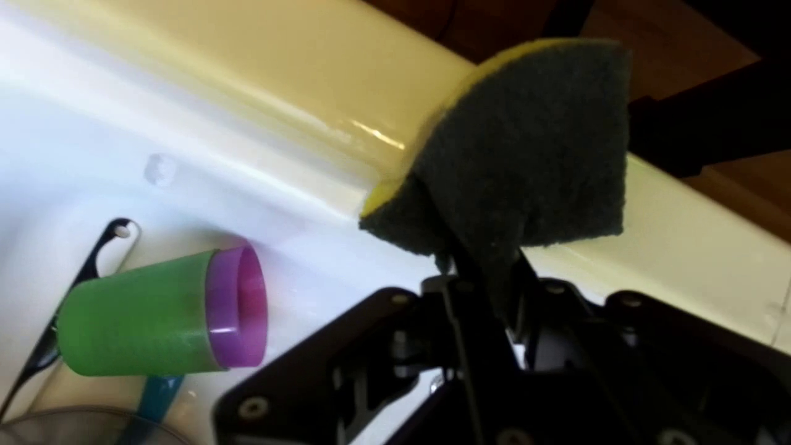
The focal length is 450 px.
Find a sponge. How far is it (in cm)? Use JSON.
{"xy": [511, 184], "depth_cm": 12.9}
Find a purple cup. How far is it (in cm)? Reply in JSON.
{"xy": [235, 277], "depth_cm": 25.8}
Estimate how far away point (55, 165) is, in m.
0.29
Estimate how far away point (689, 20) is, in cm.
120.4
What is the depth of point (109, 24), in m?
0.15
